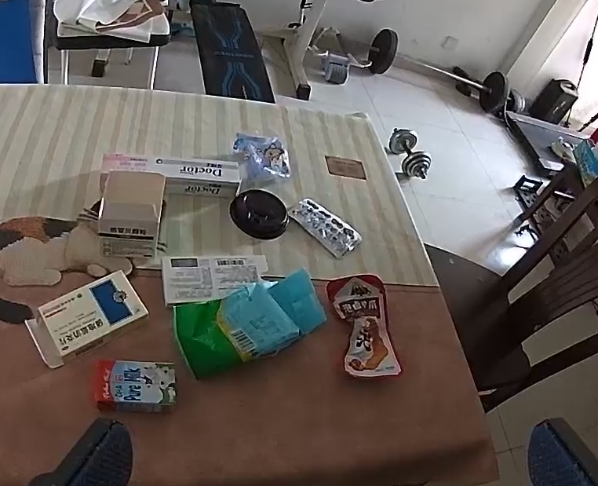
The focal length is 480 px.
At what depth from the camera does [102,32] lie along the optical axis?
1426 mm

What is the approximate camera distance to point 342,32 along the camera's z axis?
2.721 m

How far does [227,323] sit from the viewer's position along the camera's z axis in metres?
0.529

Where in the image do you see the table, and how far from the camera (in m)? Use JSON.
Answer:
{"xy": [246, 440], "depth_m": 0.494}

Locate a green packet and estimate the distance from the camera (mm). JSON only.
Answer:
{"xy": [207, 341], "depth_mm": 506}

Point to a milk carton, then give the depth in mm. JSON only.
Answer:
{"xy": [136, 386], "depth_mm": 465}

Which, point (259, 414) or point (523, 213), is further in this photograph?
point (523, 213)

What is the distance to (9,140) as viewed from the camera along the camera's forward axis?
650mm

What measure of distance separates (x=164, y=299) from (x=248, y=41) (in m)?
1.841

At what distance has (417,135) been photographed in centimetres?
243.6

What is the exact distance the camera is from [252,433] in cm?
50.1

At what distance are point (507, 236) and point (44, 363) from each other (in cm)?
212.5

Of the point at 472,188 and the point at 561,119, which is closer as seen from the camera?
the point at 472,188

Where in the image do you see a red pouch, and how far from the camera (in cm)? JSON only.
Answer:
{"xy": [368, 337], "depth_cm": 62.2}

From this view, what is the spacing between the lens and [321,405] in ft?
1.797

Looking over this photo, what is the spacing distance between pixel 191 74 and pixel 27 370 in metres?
1.948

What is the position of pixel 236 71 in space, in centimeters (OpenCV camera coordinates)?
(-27.3, -73.9, 198.2)

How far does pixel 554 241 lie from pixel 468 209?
105.6cm

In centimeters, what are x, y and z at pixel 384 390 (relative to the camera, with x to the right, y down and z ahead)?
(10.7, 18.7, 58.6)

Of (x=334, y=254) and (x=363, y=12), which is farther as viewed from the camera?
(x=363, y=12)

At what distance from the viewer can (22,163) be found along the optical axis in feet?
2.066
